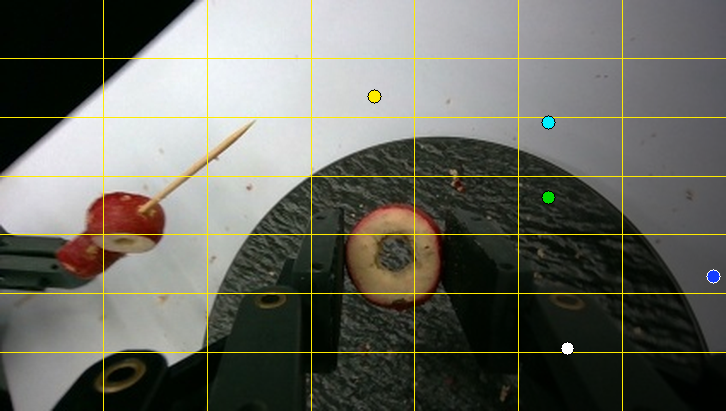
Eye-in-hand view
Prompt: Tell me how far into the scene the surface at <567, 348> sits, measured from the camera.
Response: That's 5.3 centimeters.

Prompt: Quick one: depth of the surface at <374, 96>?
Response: I'd say 25.8 centimeters.

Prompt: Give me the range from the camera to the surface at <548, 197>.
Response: Depth: 17.0 centimeters.

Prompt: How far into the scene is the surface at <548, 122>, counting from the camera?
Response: Somewhere near 20.6 centimeters.

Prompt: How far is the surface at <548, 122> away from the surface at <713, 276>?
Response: 10.1 centimeters or so.

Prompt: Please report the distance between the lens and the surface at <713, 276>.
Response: Around 15.3 centimeters.

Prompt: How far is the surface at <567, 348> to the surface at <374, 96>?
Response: Around 22.7 centimeters, point to point.

